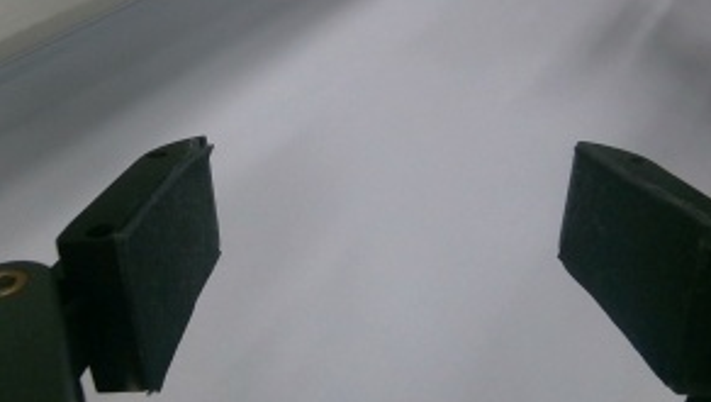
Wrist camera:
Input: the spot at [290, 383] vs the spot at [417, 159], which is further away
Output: spot at [417, 159]
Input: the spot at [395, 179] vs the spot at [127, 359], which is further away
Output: spot at [395, 179]
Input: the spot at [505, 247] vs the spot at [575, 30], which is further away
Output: spot at [575, 30]
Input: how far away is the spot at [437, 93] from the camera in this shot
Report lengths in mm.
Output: 254
